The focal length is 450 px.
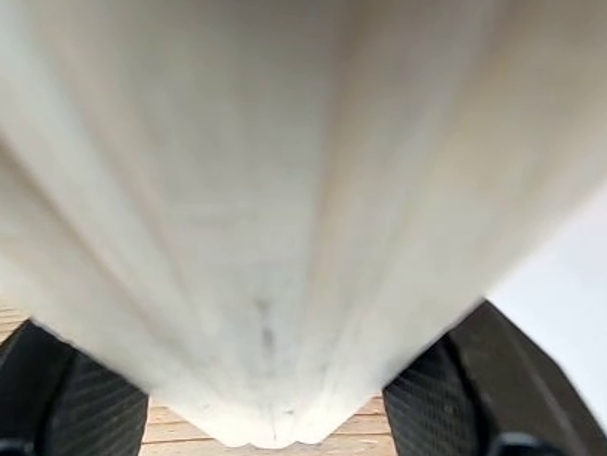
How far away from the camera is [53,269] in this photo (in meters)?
0.049

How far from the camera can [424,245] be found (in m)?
0.053

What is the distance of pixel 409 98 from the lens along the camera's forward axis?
0.131 ft

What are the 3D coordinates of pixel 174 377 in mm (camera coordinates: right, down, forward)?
(-20, 23, 68)

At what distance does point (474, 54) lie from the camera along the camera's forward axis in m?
0.039

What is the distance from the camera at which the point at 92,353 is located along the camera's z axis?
0.063 meters

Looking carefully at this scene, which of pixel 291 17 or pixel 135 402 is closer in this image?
pixel 291 17

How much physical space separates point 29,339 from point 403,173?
0.177ft

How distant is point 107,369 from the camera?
64mm

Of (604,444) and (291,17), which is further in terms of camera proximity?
(604,444)

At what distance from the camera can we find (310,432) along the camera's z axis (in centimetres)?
9.2

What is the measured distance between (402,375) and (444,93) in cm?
5.0

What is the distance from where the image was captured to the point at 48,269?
4.9cm

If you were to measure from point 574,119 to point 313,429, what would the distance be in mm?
70

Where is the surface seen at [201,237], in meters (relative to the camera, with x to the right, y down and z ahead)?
(-0.011, 0.001, 0.047)

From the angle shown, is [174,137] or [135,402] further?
[135,402]

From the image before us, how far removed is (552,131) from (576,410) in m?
0.036

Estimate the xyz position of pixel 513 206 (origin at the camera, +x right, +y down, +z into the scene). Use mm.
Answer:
(22, -2, 51)

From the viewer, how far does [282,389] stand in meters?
0.072

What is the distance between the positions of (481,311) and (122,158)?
0.176 ft
